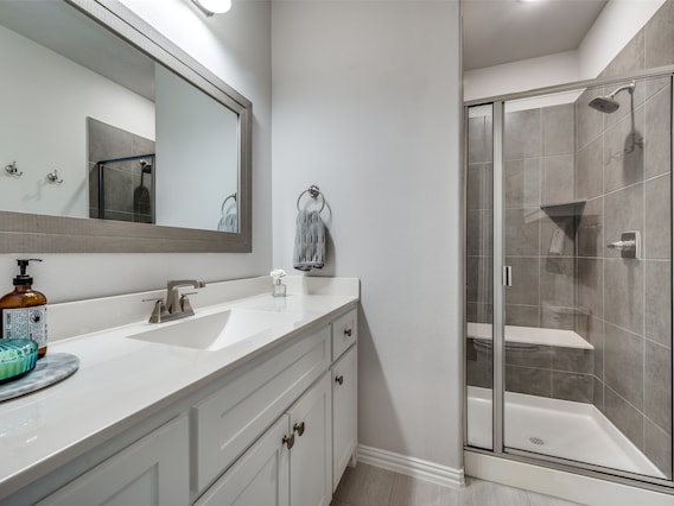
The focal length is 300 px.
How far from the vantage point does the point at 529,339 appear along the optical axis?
179 cm

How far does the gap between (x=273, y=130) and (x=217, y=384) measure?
151cm

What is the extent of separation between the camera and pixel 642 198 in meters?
1.48

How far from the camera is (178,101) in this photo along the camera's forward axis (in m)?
1.17

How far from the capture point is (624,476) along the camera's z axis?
4.47 ft

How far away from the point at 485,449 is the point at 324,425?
3.06 feet

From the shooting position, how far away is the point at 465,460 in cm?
152

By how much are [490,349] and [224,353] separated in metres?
1.41

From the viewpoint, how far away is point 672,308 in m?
1.35

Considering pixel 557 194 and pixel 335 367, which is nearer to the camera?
pixel 335 367

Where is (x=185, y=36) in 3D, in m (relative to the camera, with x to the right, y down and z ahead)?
(-0.60, -0.85, 1.17)

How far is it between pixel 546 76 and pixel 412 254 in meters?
2.06

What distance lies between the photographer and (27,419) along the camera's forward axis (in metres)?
0.40

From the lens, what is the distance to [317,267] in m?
1.58

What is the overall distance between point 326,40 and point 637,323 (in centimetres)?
210

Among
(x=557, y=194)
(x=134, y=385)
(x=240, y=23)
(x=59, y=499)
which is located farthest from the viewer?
(x=557, y=194)

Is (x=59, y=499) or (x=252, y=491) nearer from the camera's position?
(x=59, y=499)

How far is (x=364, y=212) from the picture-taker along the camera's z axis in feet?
5.17

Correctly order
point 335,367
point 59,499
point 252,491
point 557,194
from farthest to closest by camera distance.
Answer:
point 557,194 > point 335,367 > point 252,491 > point 59,499

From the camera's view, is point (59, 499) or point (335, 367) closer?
point (59, 499)

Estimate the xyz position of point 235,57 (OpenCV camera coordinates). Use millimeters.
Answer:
(-496, -947, 1453)

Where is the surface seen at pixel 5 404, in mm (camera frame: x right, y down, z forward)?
(-506, 231, 437)

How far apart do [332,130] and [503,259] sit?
1.10m
